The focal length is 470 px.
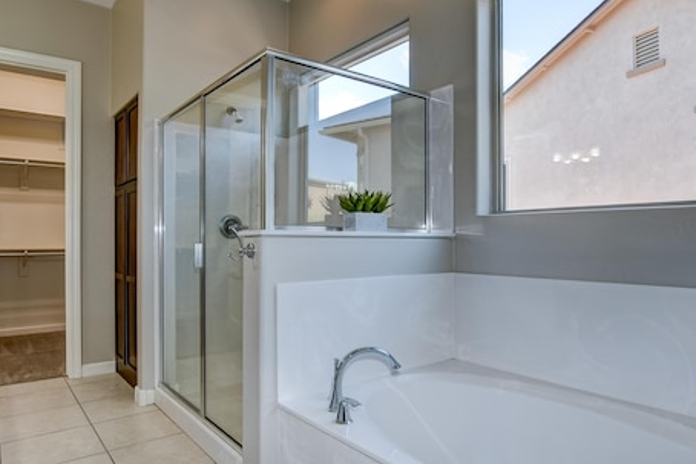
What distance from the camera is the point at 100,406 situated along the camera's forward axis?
9.42 feet

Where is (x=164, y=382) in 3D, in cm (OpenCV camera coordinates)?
(-115, 94, 294)

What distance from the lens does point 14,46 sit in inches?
126

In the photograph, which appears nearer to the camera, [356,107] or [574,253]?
[574,253]

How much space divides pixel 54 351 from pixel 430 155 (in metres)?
3.73

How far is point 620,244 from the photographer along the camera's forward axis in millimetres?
1787

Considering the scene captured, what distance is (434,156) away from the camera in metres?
2.42

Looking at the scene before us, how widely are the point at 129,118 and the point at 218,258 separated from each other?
1.43m

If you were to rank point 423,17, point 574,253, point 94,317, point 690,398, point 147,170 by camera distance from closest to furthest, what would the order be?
1. point 690,398
2. point 574,253
3. point 423,17
4. point 147,170
5. point 94,317

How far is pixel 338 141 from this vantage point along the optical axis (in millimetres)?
2559

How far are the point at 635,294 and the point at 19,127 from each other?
5.44 m

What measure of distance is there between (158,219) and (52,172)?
9.13ft

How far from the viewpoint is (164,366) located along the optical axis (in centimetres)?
296

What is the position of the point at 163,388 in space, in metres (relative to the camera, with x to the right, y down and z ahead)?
(-1.14, 0.96, 2.90)

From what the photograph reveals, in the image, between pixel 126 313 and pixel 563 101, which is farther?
pixel 126 313

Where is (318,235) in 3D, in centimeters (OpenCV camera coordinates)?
(-12, 1, 188)

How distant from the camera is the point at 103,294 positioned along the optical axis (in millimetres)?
3536

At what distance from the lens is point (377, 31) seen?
2791 mm

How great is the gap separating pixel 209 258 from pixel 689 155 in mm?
2198

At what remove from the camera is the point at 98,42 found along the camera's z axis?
353cm

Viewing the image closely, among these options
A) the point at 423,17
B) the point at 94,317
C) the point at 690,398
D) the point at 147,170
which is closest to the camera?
the point at 690,398

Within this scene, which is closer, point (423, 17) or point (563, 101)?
point (563, 101)

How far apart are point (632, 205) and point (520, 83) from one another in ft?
2.53
